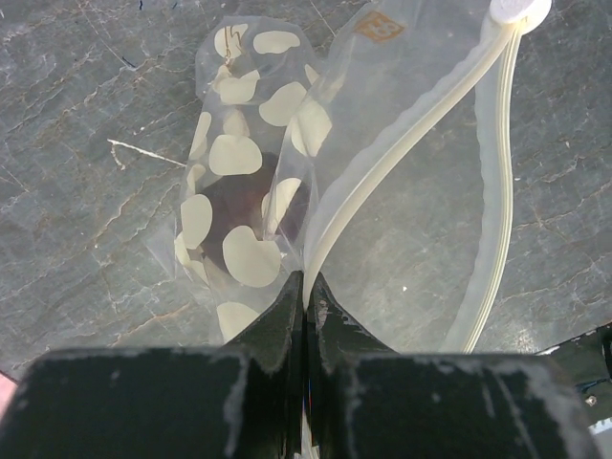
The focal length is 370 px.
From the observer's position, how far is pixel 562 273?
0.378 metres

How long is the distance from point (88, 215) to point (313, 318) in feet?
0.896

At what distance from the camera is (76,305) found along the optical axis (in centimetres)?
31.1

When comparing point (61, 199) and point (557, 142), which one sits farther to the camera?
point (557, 142)

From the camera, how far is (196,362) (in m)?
0.033

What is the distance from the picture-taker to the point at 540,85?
1.107 ft

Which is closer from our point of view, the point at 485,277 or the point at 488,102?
the point at 488,102

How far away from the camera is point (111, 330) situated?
12.56 inches

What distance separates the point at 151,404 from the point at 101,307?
33.2cm

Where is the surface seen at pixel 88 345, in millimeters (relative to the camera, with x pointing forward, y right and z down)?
(318, -193, 101)

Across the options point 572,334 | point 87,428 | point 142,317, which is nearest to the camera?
point 87,428

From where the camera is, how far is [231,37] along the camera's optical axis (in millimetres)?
289

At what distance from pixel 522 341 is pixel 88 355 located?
0.439m

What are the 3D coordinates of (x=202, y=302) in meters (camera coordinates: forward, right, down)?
(0.326, -0.096, 0.065)

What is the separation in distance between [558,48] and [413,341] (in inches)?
11.91

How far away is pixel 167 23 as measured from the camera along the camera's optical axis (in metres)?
0.283

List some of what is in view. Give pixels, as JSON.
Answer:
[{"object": "dark maroon fruit", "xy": [239, 206]}]

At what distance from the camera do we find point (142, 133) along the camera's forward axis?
11.59 inches
